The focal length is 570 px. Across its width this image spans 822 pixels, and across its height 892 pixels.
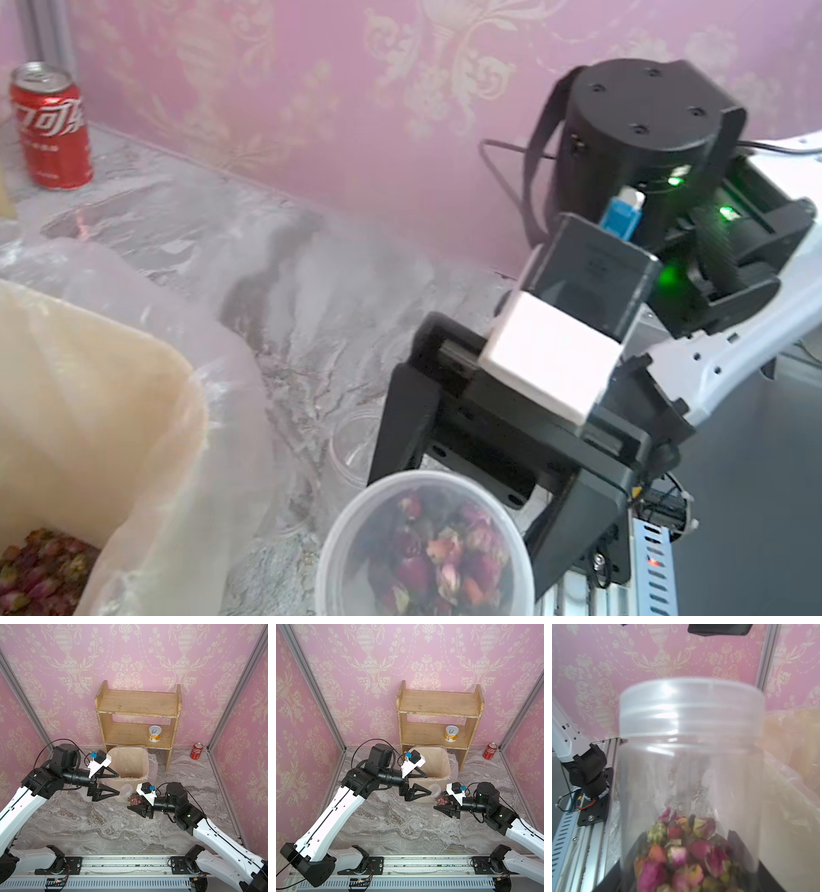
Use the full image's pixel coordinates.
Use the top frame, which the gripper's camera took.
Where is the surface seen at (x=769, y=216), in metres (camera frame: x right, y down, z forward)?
(0.184, -0.043, 0.291)

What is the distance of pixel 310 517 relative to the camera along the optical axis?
49.4 centimetres

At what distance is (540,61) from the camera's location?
65.8cm

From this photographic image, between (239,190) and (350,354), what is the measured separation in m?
0.280

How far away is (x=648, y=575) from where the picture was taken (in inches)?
20.71

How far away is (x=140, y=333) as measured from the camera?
0.257 meters

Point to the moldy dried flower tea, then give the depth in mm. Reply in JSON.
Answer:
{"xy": [436, 574], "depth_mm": 147}

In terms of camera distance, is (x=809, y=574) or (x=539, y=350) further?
(x=809, y=574)

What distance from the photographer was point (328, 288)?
68.0 centimetres

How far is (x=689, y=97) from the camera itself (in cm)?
22.9

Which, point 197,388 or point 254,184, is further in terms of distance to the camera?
point 254,184

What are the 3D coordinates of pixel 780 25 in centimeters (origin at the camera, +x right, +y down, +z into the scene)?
(37.5, -26.6, 58.2)

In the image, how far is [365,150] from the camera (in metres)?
0.780

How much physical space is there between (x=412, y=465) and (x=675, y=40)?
1.903 feet

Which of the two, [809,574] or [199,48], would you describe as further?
[199,48]

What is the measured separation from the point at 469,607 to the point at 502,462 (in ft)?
0.357

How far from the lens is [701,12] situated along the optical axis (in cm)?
59.1

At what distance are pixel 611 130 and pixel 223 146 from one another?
715mm
